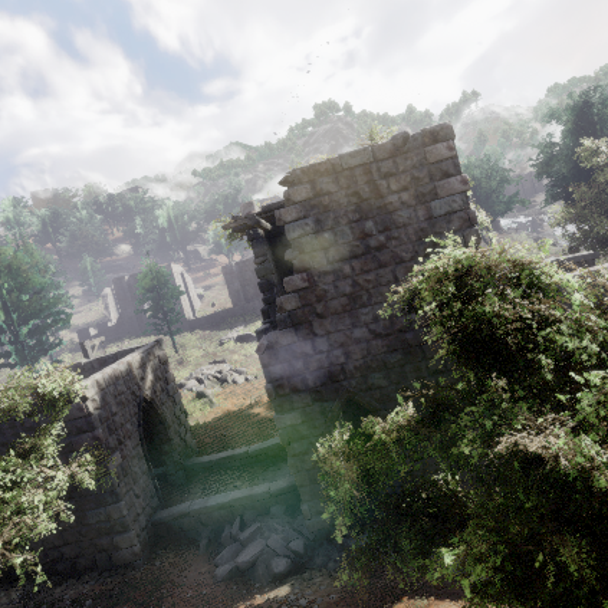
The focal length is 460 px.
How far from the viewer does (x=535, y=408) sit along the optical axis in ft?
13.5

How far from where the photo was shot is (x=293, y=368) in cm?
1171

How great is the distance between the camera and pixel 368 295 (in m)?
11.4

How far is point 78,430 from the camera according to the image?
12226 millimetres

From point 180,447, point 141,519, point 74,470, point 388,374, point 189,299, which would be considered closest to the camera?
point 74,470

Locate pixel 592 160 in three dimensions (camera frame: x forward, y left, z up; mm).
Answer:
(21922, -13786, 6881)

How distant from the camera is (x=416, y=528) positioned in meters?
5.64

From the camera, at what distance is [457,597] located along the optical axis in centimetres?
952

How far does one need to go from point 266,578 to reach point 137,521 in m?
4.09

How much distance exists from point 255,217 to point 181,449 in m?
9.96

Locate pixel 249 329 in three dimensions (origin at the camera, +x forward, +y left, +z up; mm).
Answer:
(40365, 4815, -2239)

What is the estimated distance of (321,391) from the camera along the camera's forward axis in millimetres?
11747

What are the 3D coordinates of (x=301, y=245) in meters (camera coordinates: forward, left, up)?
(11.29, 0.08, 1.46)

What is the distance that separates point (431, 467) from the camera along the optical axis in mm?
11860

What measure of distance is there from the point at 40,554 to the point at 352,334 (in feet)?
34.6

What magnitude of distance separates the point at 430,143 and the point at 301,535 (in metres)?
10.6

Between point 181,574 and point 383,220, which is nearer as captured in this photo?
point 383,220

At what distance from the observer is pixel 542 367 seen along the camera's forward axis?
15.8 feet

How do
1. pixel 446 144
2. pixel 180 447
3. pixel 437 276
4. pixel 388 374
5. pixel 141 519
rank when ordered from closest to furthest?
1. pixel 437 276
2. pixel 446 144
3. pixel 388 374
4. pixel 141 519
5. pixel 180 447

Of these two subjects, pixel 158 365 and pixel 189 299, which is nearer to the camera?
pixel 158 365

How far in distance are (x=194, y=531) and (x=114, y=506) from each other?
8.45 feet

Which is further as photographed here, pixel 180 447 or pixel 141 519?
pixel 180 447

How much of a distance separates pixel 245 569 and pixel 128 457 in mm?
4565
